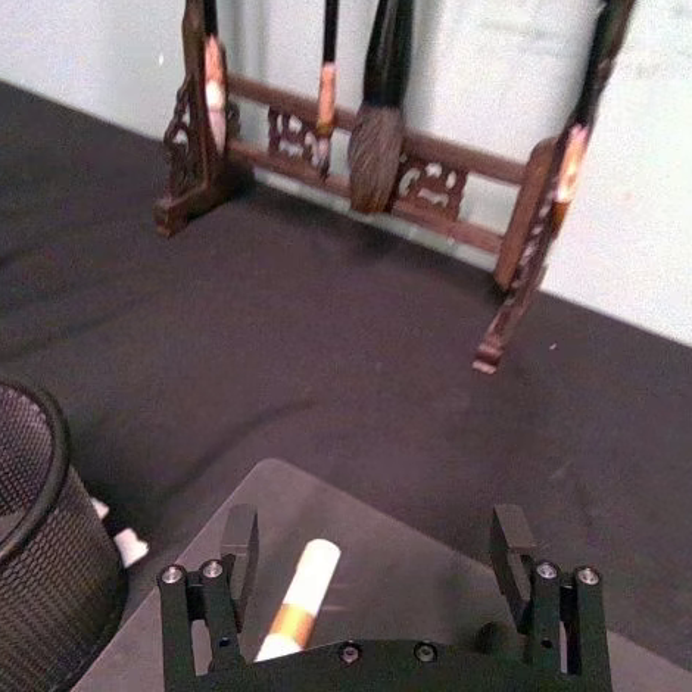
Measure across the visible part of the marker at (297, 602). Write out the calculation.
Actual size ≈ 1.4 cm
Edges: (285, 597), (319, 612)
Size in the image = √((319 − 285)² + (612 − 597)²) = 37 px
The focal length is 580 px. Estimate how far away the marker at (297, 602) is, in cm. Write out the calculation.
Distance from the camera = focal length × actual size ÷ size in the image = 580 × 1.4 ÷ 37 = 21.9 cm
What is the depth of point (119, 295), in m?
0.38
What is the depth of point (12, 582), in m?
0.16
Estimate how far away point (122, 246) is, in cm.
41.6
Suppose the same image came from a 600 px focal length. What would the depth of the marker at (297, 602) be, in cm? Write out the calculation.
Distance from the camera = focal length × actual size ÷ size in the image = 600 × 1.4 ÷ 37 = 22.7 cm
